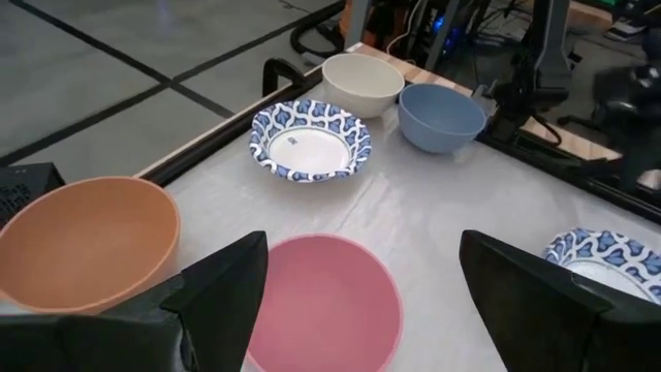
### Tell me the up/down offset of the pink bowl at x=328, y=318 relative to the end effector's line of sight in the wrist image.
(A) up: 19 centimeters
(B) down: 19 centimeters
B

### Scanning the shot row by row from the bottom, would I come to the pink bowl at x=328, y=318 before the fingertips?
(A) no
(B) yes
B

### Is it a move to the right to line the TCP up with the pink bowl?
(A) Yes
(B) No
B

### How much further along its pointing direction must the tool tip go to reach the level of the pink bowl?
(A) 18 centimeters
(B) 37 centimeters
A

